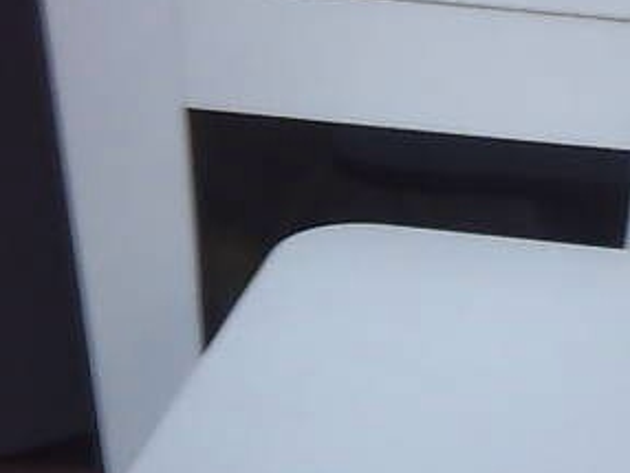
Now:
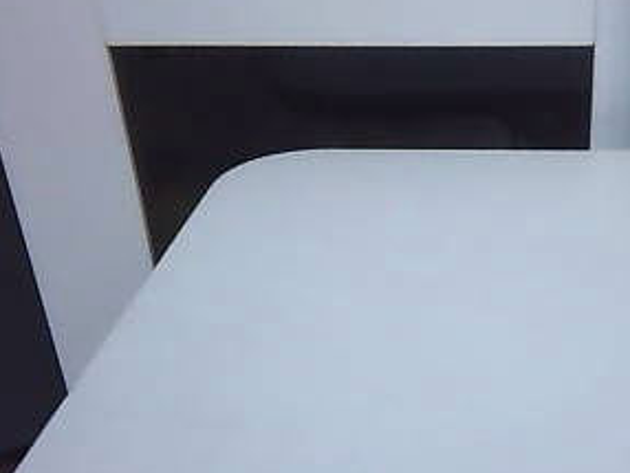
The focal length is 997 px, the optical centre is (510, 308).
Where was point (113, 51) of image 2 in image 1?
[190, 112]
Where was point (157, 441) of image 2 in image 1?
out of view
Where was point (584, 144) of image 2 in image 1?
[621, 237]
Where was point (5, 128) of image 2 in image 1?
[79, 172]
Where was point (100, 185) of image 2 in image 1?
[161, 232]
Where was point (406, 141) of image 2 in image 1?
[454, 220]
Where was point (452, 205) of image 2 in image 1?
[497, 293]
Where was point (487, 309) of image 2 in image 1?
[528, 404]
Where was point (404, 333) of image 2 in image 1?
[450, 421]
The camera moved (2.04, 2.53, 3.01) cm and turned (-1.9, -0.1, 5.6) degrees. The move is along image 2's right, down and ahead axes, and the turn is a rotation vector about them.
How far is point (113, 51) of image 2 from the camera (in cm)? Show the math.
Same point in image 1: (190, 112)
Lens distortion: small
Corrected for the turn = (190, 112) rotated by (1.9, 0.1, -5.6) degrees = (170, 110)
Parallax in y = 110 − 51 = 59 px
Pixels from centre = 110 − 308 = -198 px
Depth = (focal length × move down − pixels from centre × move ahead) ÷ parallax = (997 × 2.53 − (-198) × 3.01) ÷ 59 = (2522.41 − (-595.98)) ÷ 59 = 3118.39 ÷ 59 = 52.9 cm
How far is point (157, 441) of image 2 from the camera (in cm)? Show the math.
Same point in image 1: out of view, so can't triangulate
Depth by eye ≈ 32.2 cm
